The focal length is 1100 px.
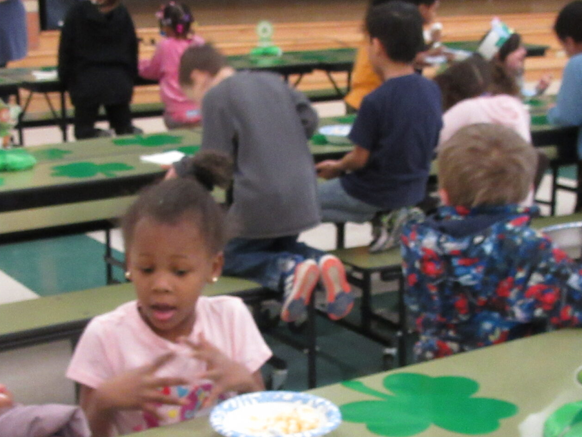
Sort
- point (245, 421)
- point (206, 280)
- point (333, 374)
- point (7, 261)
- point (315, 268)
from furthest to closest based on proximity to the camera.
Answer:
point (7, 261) > point (333, 374) > point (315, 268) > point (206, 280) > point (245, 421)

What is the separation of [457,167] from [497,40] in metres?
3.51

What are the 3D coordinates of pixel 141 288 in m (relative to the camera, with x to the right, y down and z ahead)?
(-0.28, 0.13, 2.03)

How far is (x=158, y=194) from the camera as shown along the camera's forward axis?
206cm

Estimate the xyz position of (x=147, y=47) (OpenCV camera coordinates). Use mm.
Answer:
(-1305, -1548, 10195)

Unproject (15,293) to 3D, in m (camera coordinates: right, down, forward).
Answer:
(-1.17, 0.32, 4.66)

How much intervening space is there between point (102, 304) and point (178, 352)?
132 cm

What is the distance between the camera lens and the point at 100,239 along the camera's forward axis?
18.5 feet

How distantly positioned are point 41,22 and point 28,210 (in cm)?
616

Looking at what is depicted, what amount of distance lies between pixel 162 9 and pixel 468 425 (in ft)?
14.7

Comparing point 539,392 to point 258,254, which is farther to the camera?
point 258,254

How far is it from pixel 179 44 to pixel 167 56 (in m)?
0.13

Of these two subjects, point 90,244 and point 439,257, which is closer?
point 439,257

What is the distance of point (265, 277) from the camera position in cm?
341

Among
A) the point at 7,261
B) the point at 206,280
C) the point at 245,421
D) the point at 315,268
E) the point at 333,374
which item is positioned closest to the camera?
the point at 245,421

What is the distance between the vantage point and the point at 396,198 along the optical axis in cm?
396

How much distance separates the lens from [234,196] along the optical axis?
11.3 feet

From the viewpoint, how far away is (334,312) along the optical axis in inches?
131

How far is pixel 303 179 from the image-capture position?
3475 millimetres

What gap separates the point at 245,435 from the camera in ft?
5.20

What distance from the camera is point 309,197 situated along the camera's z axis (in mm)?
3497

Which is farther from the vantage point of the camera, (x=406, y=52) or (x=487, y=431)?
(x=406, y=52)

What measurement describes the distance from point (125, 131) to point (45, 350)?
2.22m
